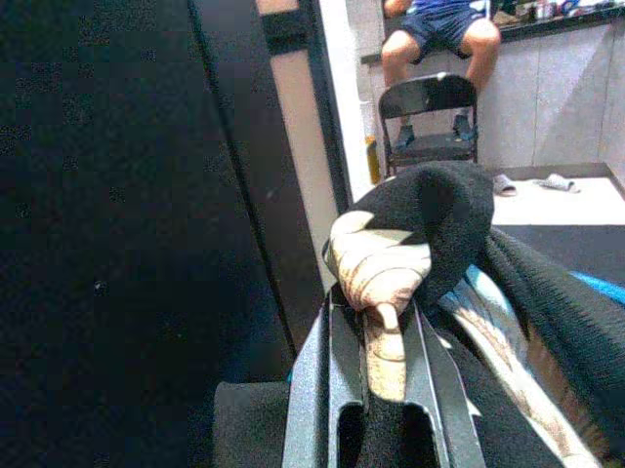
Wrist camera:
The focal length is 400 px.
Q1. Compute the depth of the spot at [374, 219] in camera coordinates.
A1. 3.6 inches

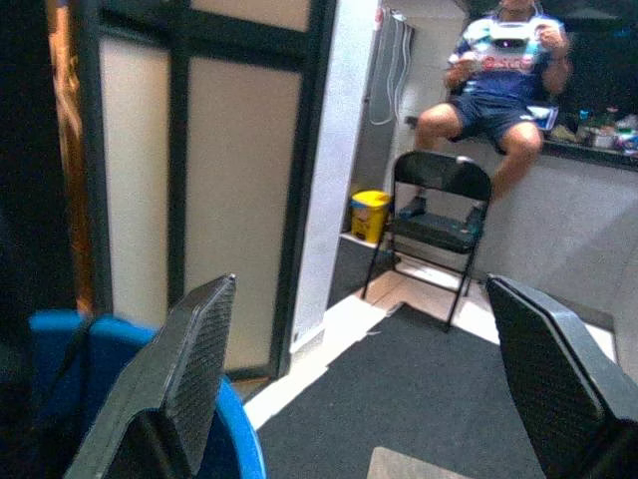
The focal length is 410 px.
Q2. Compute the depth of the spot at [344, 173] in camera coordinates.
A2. 44.4 inches

